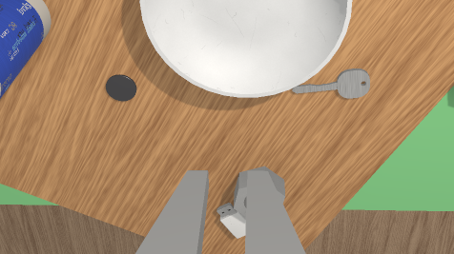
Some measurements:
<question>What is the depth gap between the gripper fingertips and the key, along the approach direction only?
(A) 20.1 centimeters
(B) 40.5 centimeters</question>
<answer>A</answer>
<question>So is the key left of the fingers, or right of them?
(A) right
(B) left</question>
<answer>A</answer>
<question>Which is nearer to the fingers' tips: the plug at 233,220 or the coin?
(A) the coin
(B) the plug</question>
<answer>A</answer>
